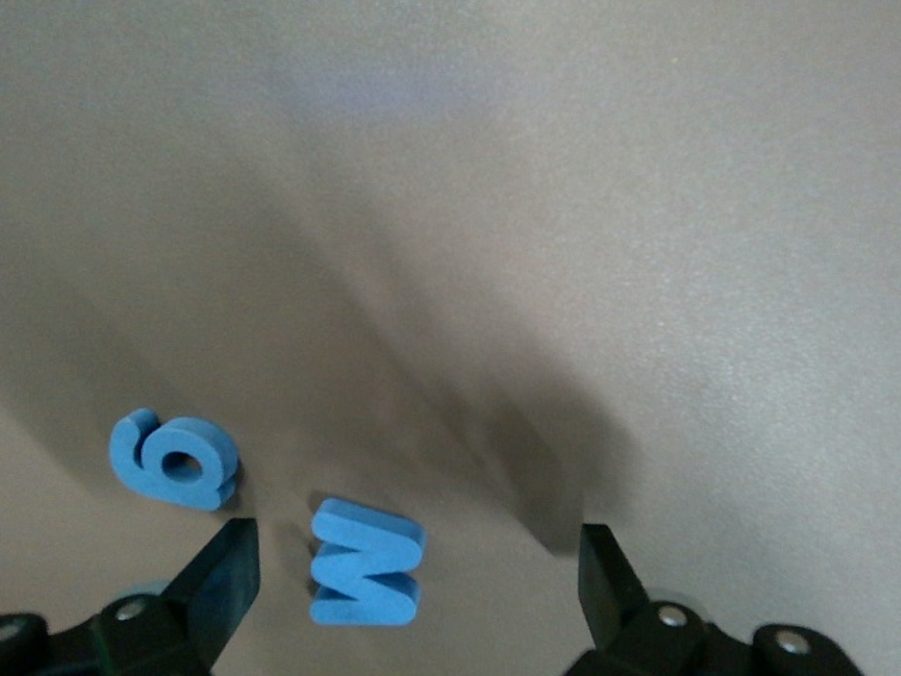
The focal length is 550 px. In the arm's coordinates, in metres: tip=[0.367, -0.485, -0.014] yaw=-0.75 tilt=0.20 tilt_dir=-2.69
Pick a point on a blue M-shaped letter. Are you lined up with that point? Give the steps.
Blue M-shaped letter: pixel (368, 580)
Spot straight below the gripper: (420, 550)
Offset right in the image ≈ -0.014 m
Offset up in the image ≈ -0.003 m
Image right, in the arm's axes = (cos(yaw), sin(yaw)) = (cos(-0.75), sin(-0.75)) = (0.732, -0.682)
Image up, in the arm's axes = (-sin(yaw), cos(yaw)) = (0.682, 0.732)
Move = offset right * image right + offset up * image up = -0.014 * (0.732, -0.682) + (-0.003) * (0.682, 0.732) = (-0.012, 0.007) m
Goal = tip + move = (0.367, -0.485) + (-0.012, 0.007) = (0.355, -0.478) m
Distance to move = sqrt((-0.012)^2 + 0.007^2) = 0.014 m
Lined up (within 0.02 m)? 0.014 < 0.02, so yes
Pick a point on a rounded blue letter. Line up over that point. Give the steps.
Rounded blue letter: pixel (173, 459)
Spot straight below the gripper: (420, 550)
Offset right in the image ≈ -0.068 m
Offset up in the image ≈ 0.032 m
Image right, in the arm's axes = (cos(yaw), sin(yaw)) = (cos(-0.75), sin(-0.75)) = (0.732, -0.682)
Image up, in the arm's axes = (-sin(yaw), cos(yaw)) = (0.682, 0.732)
Move = offset right * image right + offset up * image up = -0.068 * (0.732, -0.682) + 0.032 * (0.682, 0.732) = (-0.028, 0.070) m
Goal = tip + move = (0.367, -0.485) + (-0.028, 0.070) = (0.339, -0.415) m
Distance to move = sqrt((-0.028)^2 + 0.070^2) = 0.075 m
Already lined up (within 0.02 m)? 0.075 >= 0.02, so no
